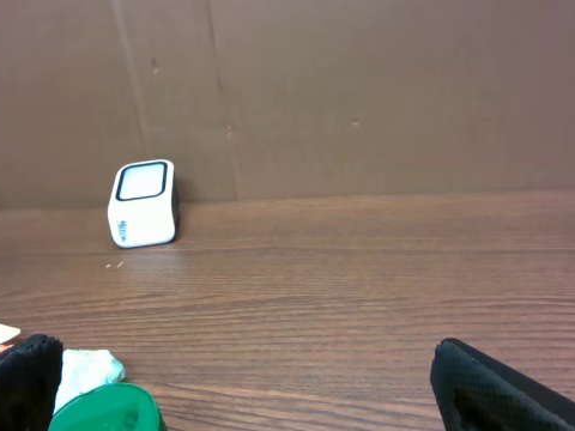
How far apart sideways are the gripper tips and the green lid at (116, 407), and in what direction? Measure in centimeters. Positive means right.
-7.2
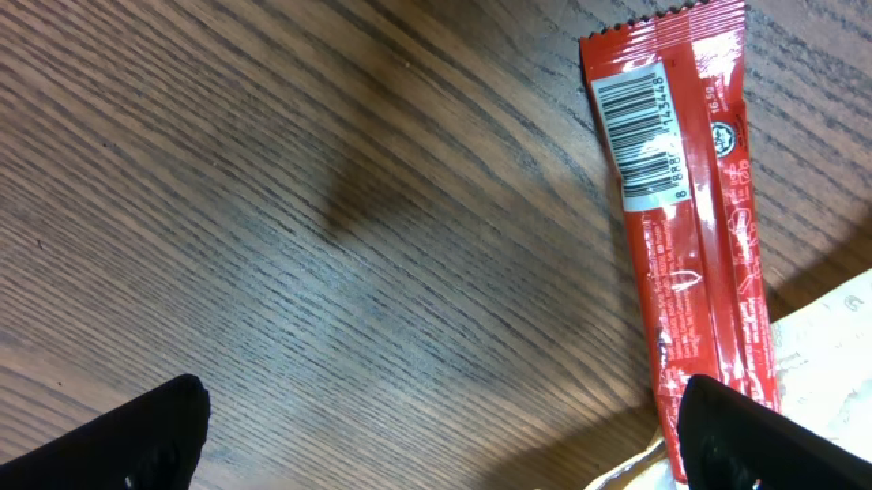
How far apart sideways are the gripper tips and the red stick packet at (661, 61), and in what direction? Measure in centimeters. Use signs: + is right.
5.2
